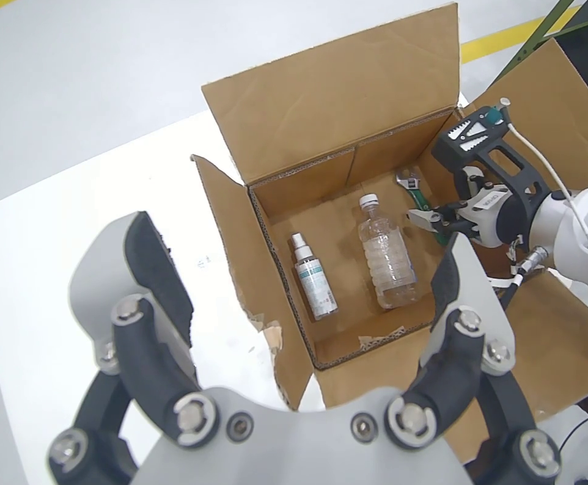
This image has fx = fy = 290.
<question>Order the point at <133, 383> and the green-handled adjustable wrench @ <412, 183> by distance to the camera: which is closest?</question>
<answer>the point at <133, 383></answer>
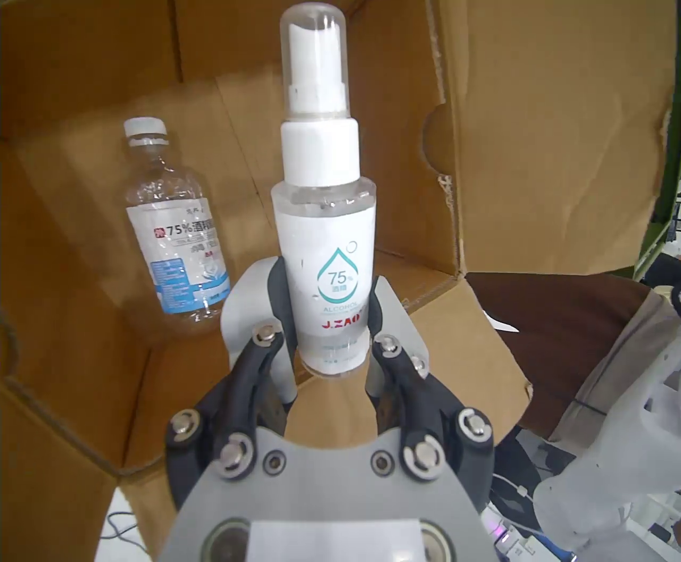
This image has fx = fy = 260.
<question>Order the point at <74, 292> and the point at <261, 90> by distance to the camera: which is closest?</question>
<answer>the point at <74, 292></answer>
